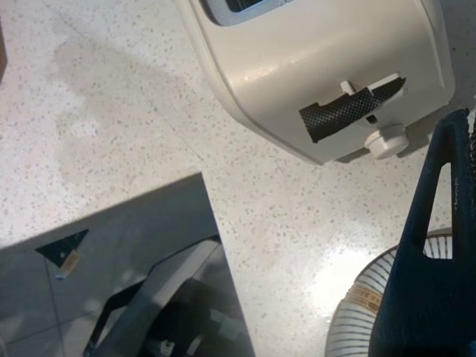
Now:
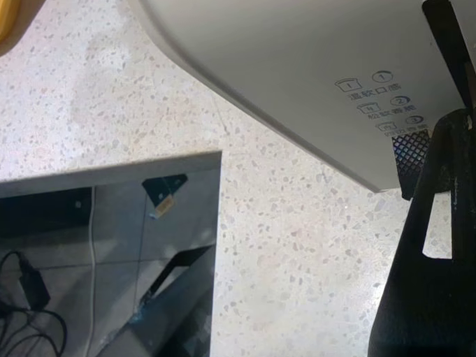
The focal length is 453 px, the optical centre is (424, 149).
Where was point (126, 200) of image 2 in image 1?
[21, 271]
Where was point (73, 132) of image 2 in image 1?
[70, 190]
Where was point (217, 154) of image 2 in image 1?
[197, 175]
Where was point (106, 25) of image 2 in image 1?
[67, 105]
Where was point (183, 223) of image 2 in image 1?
[98, 273]
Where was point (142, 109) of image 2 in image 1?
[126, 159]
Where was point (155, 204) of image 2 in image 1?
[59, 264]
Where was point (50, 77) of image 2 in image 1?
[30, 155]
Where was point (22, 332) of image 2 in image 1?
out of view
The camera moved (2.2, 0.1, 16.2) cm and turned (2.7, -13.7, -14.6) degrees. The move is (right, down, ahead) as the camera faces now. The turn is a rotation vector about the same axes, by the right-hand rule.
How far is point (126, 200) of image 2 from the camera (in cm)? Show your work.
Same point in image 1: (21, 271)
Lens distortion: small
With the camera's turn undone = (21, 271) rotated by (-2.7, 13.7, 14.6) degrees = (164, 195)
Shift in x = 164 - 126 = 38 px
Pixels from centre = 164 - 424 = -260 px
Depth = (focal length · move right - pixels from centre · move ahead) / shift = (453 · 2.2 - (-260) · 16.2) / 38 = (996.6 - (-4212)) / 38 = 5208.6 / 38 = 137.1 cm
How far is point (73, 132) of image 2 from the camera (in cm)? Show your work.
Same point in image 1: (70, 190)
Lens distortion: small
With the camera's turn undone = (70, 190) rotated by (-2.7, 13.7, 14.6) degrees = (217, 138)
Shift in x = 217 - 73 = 144 px
Pixels from centre = 217 - 424 = -207 px
Depth = (focal length · move right - pixels from centre · move ahead) / shift = (453 · 2.2 - (-207) · 16.2) / 144 = (996.6 - (-3353.4)) / 144 = 4350 / 144 = 30.2 cm
